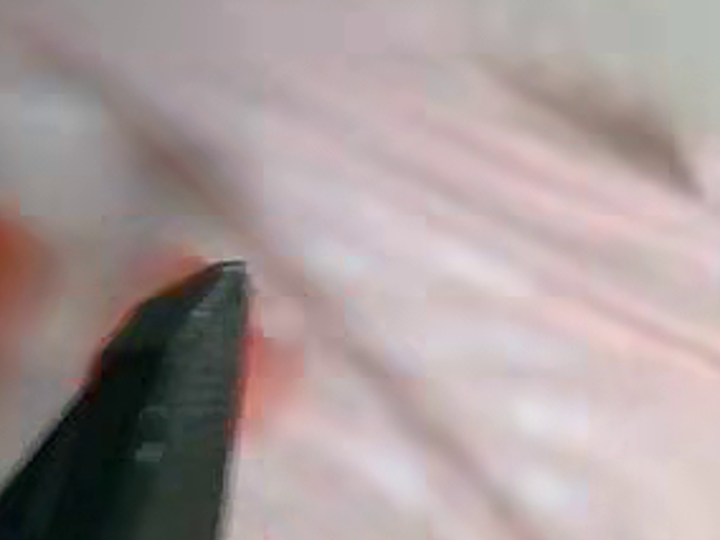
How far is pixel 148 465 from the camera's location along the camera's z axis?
8.3cm

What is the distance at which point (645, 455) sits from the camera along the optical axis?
29.4 cm

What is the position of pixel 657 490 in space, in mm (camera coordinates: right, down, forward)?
(84, 62, 292)

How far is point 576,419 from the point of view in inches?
11.20

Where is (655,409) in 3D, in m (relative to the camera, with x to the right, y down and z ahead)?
(0.088, 0.041, 0.305)

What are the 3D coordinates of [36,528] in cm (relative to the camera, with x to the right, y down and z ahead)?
(-2.3, 1.8, 7.8)

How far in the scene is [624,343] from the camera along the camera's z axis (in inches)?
12.25

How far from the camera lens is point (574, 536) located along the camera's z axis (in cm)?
26.8

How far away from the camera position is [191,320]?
0.319ft

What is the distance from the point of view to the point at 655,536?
28.5cm

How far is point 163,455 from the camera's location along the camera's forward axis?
85mm

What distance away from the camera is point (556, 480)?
10.71 inches
